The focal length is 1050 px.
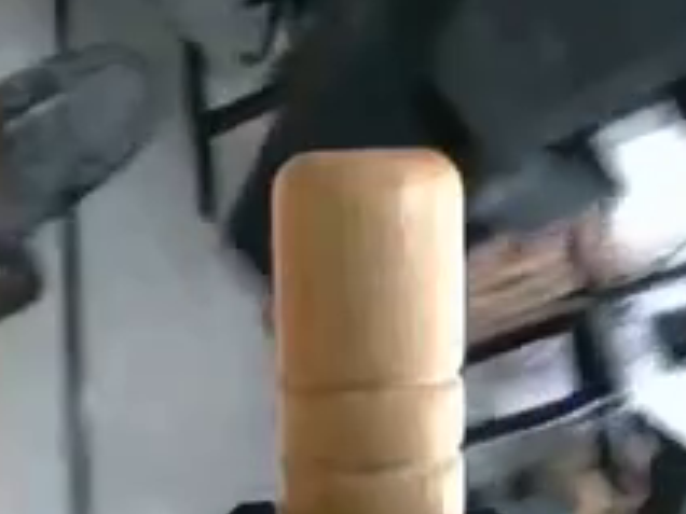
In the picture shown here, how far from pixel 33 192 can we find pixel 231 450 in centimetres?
127.4

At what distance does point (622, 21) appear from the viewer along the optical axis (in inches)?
4.79

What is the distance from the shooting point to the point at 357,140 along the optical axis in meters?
0.14

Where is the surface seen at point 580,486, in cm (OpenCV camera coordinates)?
(77.1, 75.2, 337.8)

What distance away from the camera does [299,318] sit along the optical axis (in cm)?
8.7

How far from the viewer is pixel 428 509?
87 millimetres

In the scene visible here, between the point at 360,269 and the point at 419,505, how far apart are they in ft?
0.07

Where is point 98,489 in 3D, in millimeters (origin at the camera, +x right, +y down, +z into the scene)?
(-514, 489, 2125)

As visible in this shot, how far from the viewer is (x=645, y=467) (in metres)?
3.32

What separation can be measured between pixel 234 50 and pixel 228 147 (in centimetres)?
59.0

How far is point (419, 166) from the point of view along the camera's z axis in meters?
0.09

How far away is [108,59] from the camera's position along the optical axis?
5.778 ft

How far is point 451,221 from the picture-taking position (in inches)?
3.44

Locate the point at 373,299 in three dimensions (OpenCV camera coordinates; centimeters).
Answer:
(0.2, 0.4, 8.5)

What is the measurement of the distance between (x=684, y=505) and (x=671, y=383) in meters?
0.44

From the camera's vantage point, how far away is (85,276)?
2.41 metres
